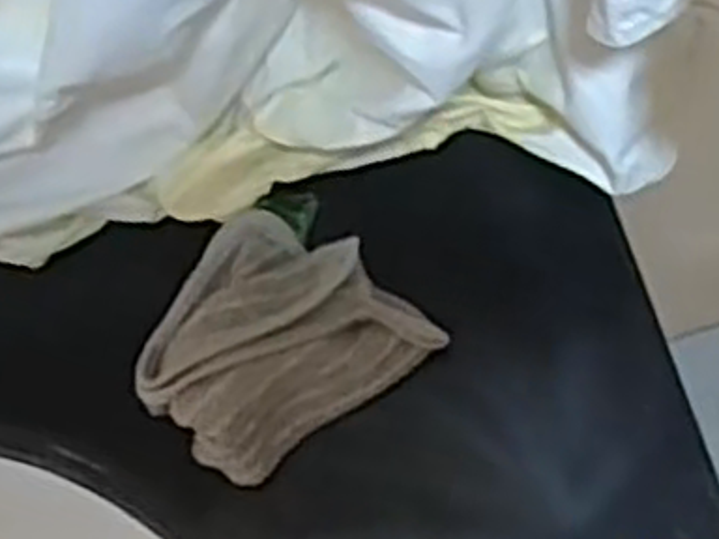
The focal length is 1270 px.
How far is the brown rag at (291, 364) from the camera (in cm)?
57.2
